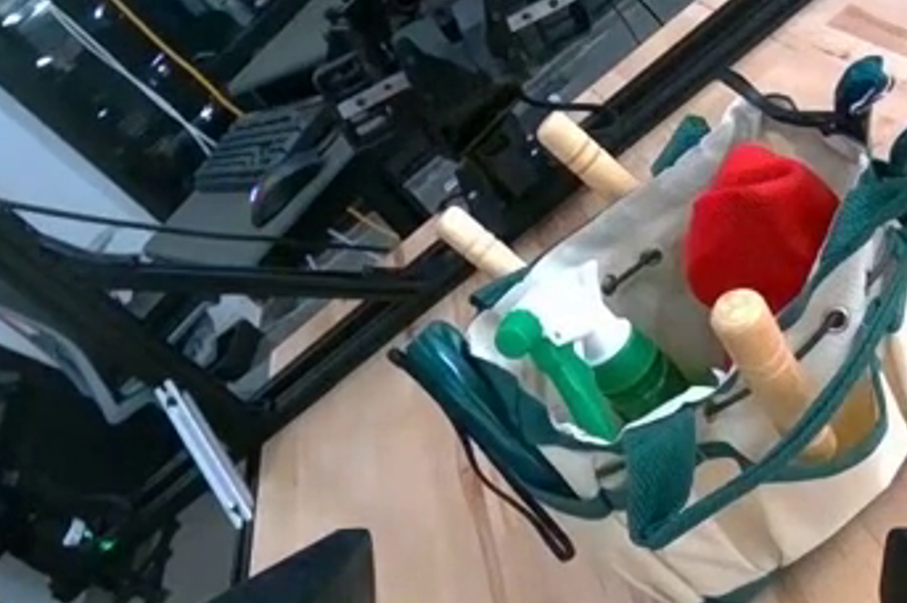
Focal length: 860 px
(1) Say how the jaws should travel, in their own frame, to arrive at the red knit near (768,204). I need it in cm.
Solution: 6.0 centimetres right, then 1.9 centimetres up, then 21.2 centimetres forward
(2) left or right of the jaws: the bag near (691,506)
Solution: right
(3) Are you pointing at the green spray bottle near (604,363) closely enough that the miss is under 2 centimetres?
Solution: nope
(4) How far do I need to slide sideways to line up with the pale wooden handle near (461,231) (cm)?
Solution: 6.5 centimetres left
(5) How much further along its pointing direction must the tool tip go to reach the level of the pale wooden handle near (461,231) (cm)?
Solution: 35.3 centimetres
(6) Suppose you drive the end effector forward by 10 centimetres. Would you still come up short of the bag near (691,506)?
Solution: yep
